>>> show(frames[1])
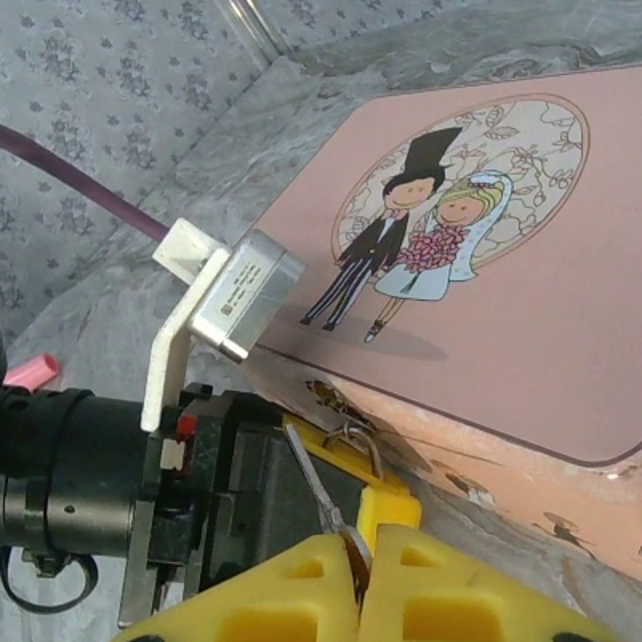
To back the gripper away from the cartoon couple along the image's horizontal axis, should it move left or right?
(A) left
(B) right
(A) left
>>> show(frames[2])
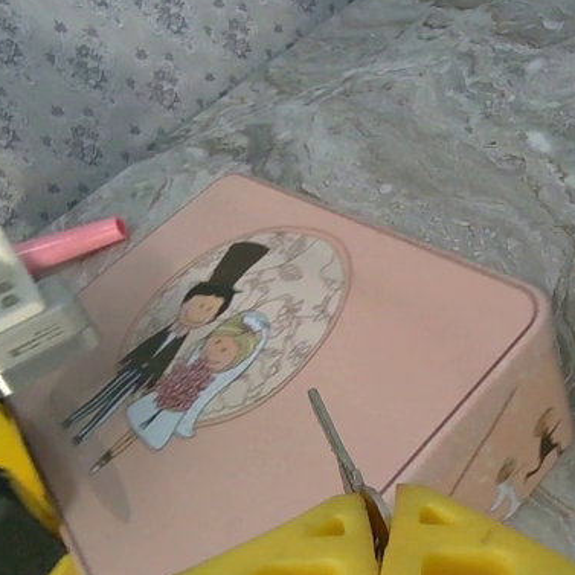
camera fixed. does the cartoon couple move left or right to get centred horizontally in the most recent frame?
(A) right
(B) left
(A) right
